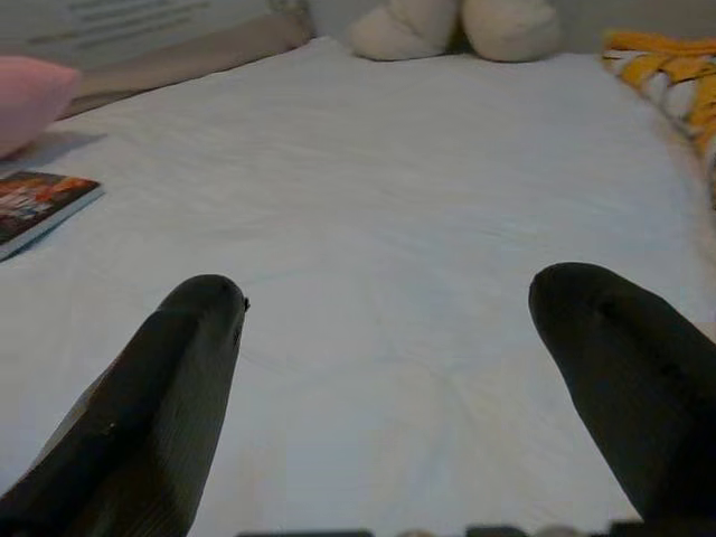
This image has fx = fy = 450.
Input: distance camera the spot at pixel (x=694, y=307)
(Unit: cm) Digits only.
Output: 35
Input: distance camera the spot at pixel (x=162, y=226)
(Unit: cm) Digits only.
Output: 52
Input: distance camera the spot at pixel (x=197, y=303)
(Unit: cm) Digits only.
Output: 8
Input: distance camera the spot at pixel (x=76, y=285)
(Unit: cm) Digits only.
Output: 43
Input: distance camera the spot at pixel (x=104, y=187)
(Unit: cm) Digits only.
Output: 62
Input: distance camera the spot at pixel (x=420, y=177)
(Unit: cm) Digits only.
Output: 59
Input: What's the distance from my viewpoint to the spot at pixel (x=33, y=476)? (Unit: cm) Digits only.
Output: 5
